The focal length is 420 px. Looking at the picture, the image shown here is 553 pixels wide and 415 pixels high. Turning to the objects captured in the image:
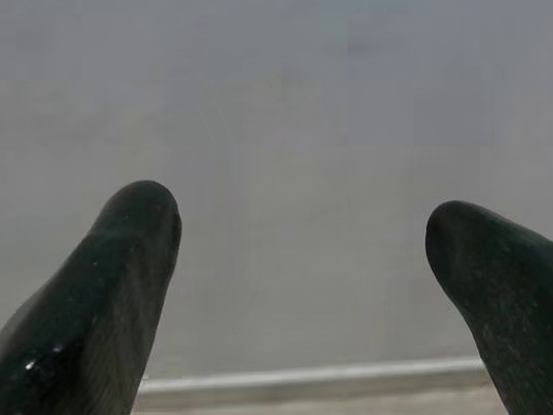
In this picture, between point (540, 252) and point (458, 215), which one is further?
point (458, 215)

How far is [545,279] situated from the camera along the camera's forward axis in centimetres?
6.5

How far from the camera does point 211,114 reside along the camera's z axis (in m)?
0.45

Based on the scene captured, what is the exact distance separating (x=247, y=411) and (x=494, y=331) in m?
0.85

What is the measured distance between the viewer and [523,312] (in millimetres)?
68

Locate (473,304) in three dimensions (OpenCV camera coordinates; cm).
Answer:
(4.0, 2.0, 8.4)

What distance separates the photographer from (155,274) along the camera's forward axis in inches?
3.25

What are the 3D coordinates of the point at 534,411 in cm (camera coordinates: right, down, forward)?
(4.2, 3.3, 6.8)

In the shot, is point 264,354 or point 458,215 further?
point 264,354

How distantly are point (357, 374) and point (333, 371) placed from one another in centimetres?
4.6

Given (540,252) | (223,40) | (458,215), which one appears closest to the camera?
(540,252)

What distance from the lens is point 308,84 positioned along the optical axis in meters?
0.44

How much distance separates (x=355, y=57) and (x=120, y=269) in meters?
0.41

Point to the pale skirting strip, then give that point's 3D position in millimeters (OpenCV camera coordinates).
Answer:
[312,382], at (70, 334, 813)

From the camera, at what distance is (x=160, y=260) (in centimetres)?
8.6

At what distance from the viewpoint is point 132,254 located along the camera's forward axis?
2.76 inches

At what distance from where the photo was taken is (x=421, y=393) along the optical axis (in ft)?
2.81
